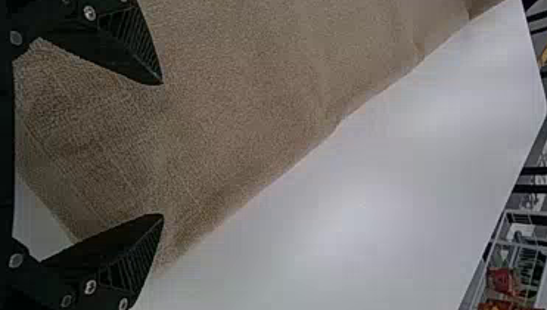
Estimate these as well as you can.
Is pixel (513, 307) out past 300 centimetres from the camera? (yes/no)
No

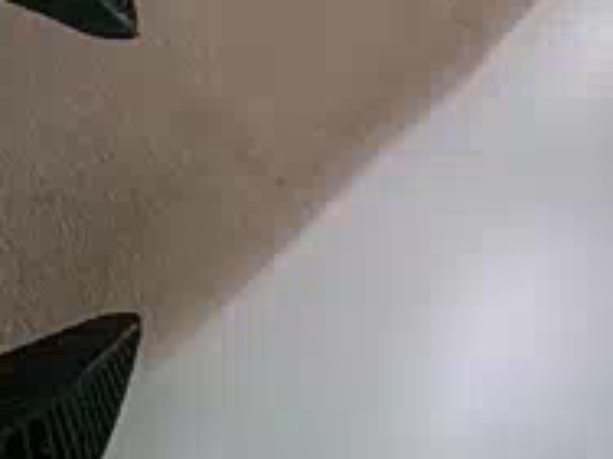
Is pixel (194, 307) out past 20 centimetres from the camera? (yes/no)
Yes

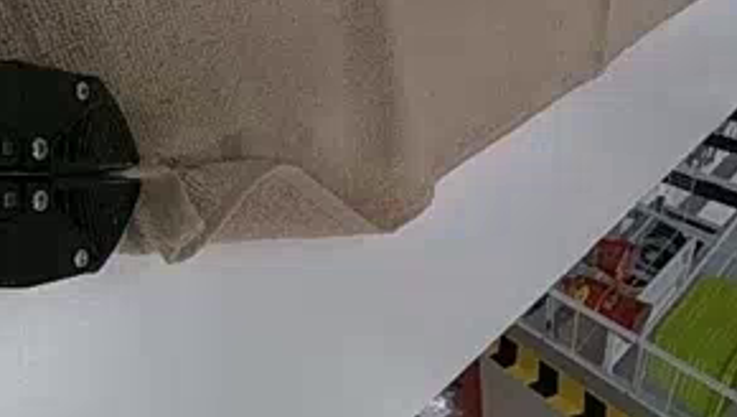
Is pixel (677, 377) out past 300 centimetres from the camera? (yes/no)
No

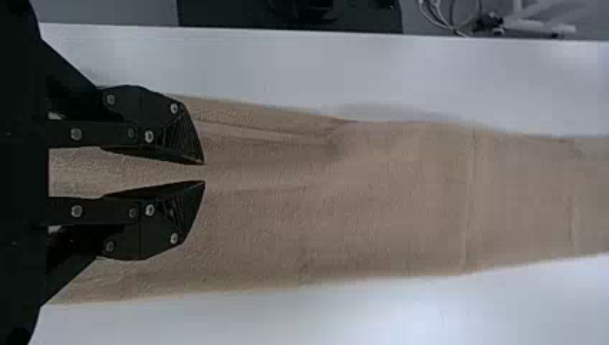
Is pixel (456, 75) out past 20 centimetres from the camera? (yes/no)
Yes

